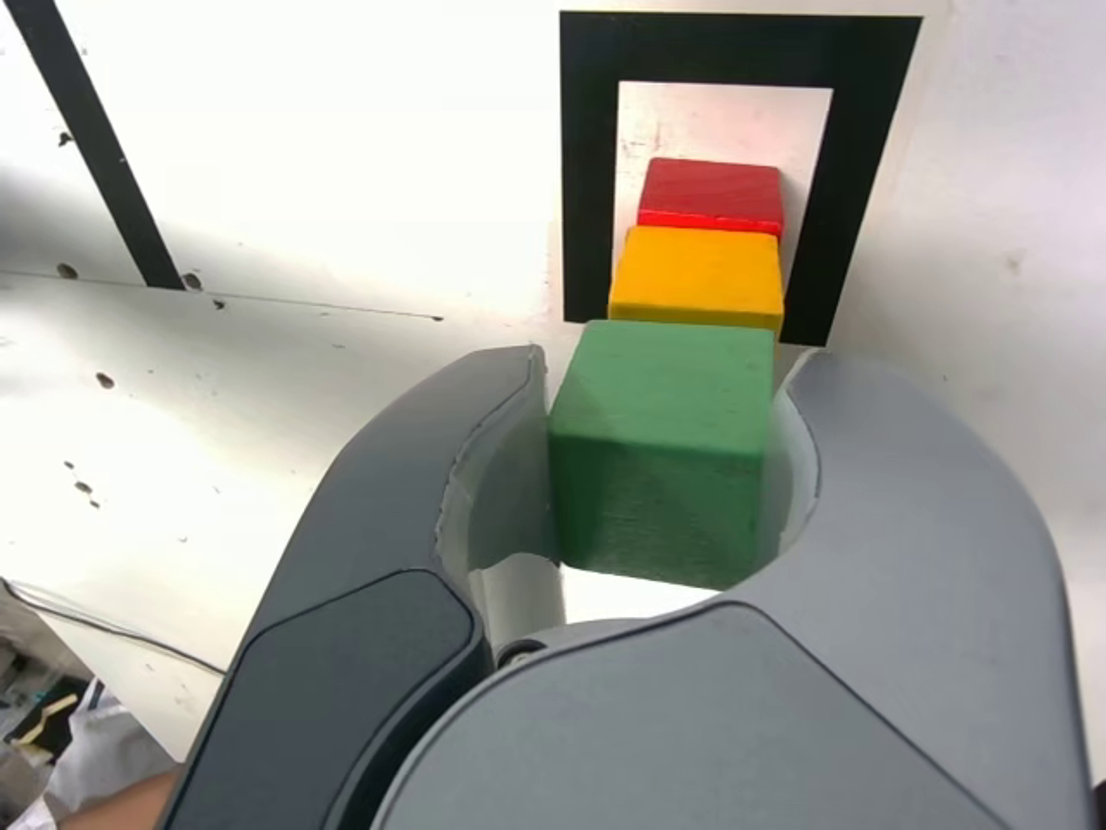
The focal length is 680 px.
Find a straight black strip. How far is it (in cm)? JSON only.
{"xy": [52, 61], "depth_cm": 23.7}
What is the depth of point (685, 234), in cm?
18.1
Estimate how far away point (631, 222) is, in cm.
22.9
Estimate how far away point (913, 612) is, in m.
0.061
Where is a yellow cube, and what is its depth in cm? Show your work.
Location: (681, 275)
Edge pixels: (617, 270), (780, 284)
Size in the image = √((780 - 617)² + (284 - 270)²) = 164 px
Physical size ≈ 3.9 cm
Depth = focal length · physical size / size in the image = 680 · 3.9 / 164 = 16.2 cm
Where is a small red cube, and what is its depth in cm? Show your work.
Location: (688, 194)
Edge pixels: (643, 190), (779, 201)
Size in the image = √((779 - 643)² + (201 - 190)²) = 136 px
Physical size ≈ 3.8 cm
Depth = focal length · physical size / size in the image = 680 · 3.8 / 136 = 19.0 cm
